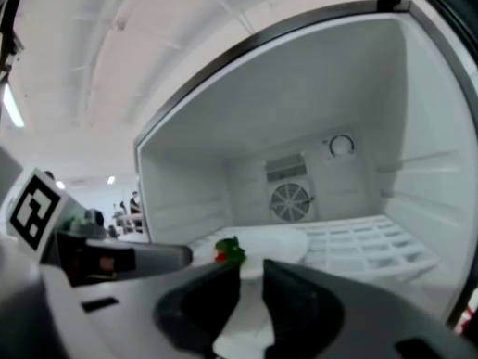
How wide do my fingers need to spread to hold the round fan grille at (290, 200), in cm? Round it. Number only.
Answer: 8
